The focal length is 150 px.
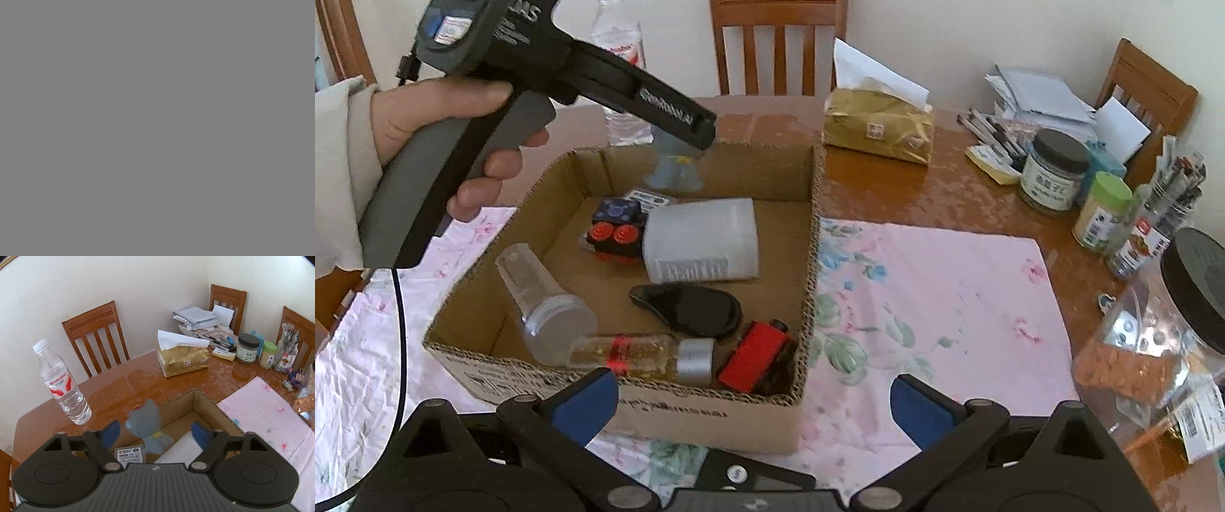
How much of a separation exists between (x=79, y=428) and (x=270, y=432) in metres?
0.442

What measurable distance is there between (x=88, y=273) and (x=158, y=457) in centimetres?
106.8

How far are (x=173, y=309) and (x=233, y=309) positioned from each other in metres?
0.523

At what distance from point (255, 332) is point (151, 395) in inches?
16.09

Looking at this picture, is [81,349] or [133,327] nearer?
[81,349]

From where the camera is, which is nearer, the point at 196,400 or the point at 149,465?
the point at 149,465

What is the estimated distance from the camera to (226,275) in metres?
0.861

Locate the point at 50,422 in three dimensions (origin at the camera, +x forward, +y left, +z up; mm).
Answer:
(345, 314, -102)

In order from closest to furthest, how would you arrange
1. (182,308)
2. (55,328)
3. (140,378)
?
(140,378) → (55,328) → (182,308)

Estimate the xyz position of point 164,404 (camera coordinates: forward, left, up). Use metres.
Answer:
(0.248, -0.014, -0.028)

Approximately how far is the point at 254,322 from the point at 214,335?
732mm

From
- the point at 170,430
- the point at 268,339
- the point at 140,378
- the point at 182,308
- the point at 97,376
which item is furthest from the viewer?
the point at 182,308

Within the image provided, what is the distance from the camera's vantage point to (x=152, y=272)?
2.800 feet

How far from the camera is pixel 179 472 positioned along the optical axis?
5.5 cm

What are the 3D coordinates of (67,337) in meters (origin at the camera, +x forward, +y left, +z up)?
(0.852, 0.624, 0.352)

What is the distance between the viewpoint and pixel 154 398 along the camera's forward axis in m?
0.361

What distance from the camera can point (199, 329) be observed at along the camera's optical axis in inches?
36.14

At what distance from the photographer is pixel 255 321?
0.868m

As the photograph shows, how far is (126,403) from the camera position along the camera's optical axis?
0.360m

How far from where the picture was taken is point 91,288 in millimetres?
741

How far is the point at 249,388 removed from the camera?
32.6 cm

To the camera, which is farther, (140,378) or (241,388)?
(140,378)

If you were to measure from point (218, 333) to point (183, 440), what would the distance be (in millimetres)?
482
